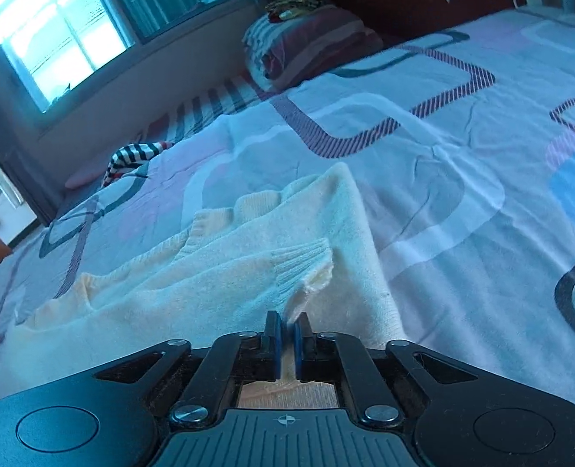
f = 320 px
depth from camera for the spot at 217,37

The depth is 1.626 m.

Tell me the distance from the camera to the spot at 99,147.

Around 1.754 m.

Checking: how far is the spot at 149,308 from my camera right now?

The depth is 0.205 m.

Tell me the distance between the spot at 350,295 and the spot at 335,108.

About 0.271 m.

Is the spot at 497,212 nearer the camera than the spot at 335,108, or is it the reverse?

The nearer one is the spot at 497,212.

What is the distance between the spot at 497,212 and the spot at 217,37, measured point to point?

1.922 m

